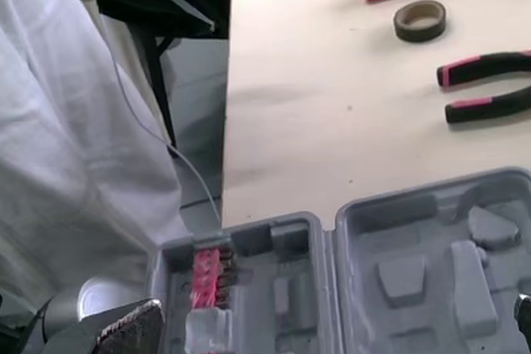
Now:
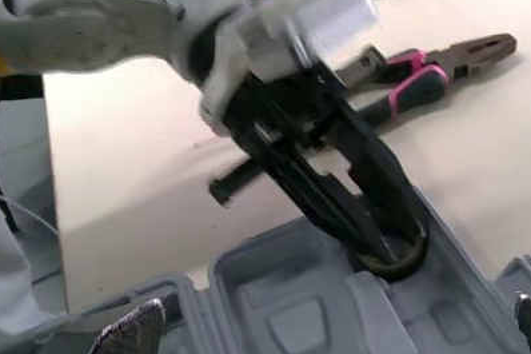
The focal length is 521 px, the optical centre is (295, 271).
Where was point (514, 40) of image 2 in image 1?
out of view
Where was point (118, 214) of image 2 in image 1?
[273, 157]
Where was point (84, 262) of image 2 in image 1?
[240, 192]
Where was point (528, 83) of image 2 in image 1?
out of view
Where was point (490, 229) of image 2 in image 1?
out of view
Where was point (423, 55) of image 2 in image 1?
out of view
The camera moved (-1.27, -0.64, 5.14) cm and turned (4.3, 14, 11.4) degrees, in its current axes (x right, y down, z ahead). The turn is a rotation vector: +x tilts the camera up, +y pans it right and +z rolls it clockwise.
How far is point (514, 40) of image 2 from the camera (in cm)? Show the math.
Same point in image 1: out of view, so can't triangulate
Depth by eye ~ 33.0 cm
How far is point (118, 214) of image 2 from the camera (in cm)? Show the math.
Same point in image 1: (273, 157)
Lens distortion: small
Without the rotation = (273, 157) rotated by (-4.3, -14, -11.4) degrees = (124, 213)
Parallax in x = 124 - 118 = 6 px, too small to triangulate
Depth by eye ~ 33.6 cm
